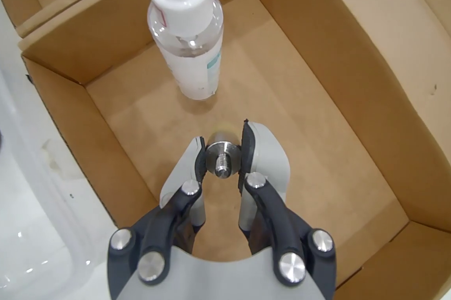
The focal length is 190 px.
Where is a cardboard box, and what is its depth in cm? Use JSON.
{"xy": [336, 55], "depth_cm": 16.1}
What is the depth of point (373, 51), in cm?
13.4
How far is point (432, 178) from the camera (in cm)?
14.5
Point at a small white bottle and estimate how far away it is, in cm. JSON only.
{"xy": [184, 13], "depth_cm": 7.7}
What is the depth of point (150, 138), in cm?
17.9
